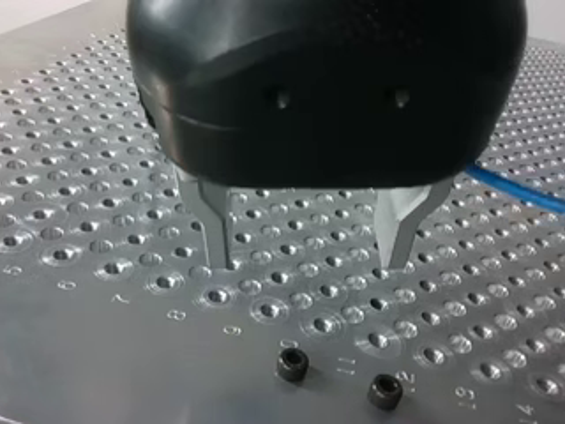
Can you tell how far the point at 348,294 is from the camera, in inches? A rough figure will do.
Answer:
8in.
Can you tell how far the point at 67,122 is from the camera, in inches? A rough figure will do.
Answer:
11in.
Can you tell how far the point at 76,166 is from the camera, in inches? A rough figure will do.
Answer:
10in.
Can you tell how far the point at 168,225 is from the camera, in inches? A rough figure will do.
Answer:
9in.
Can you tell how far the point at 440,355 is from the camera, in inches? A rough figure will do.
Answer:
8in.
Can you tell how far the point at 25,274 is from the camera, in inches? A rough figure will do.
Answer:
7in.
